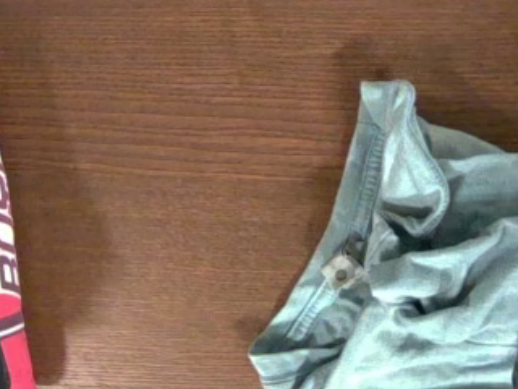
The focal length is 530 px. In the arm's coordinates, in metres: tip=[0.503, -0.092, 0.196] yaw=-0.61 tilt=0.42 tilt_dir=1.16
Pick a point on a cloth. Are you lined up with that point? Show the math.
Cloth: pixel (484, 242)
Going straight down, the gripper lands at: (295, 215)
Error right in the picture: about 0.091 m
Error up in the picture: about -0.006 m
Picture right, in the arm's axes = (cos(yaw), sin(yaw)) = (cos(-0.61), sin(-0.61)) = (0.820, -0.573)
Picture up, in the arm's axes = (-sin(yaw), cos(yaw)) = (0.573, 0.820)
Move = error right * picture right + error up * picture up = 0.091 * (0.820, -0.573) + (-0.006) * (0.573, 0.820) = (0.071, -0.057) m
Target = tip + move = (0.503, -0.092) + (0.071, -0.057) = (0.574, -0.149) m
Length of the move = sqrt(0.071^2 + (-0.057)^2) = 0.091 m
Lined up (within 0.02 m)? 0.091 >= 0.02, so no
